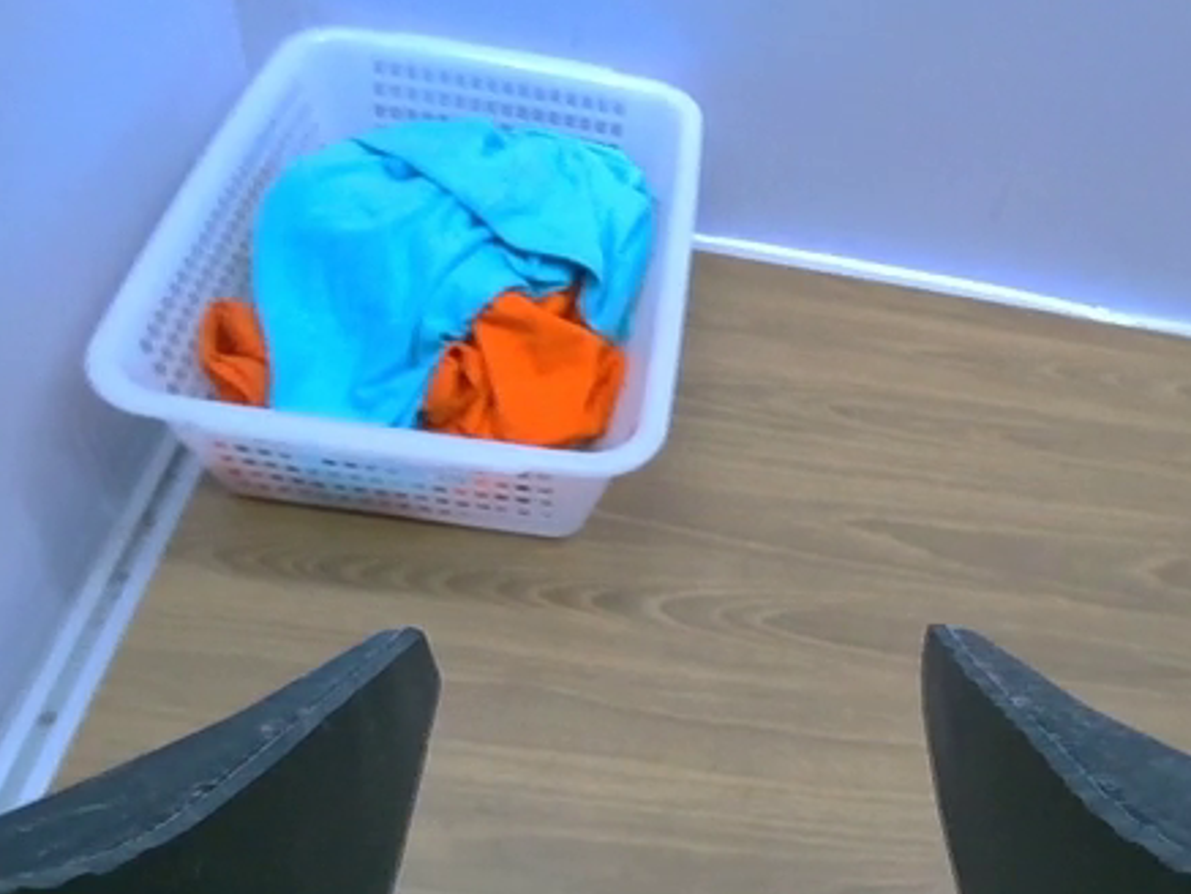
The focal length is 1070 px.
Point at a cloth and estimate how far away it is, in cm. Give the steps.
Position in the image: (393, 230)
Edge pixels: (254, 272), (644, 272)
Apparent span = 644 - 254 = 390 px
True span: about 21.4 cm
Distance = focal length * true span / apparent span = 1070 * 21.4 / 390 = 58.7 cm
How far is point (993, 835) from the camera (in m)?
0.12
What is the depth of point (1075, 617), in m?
0.60
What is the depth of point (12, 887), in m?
0.06
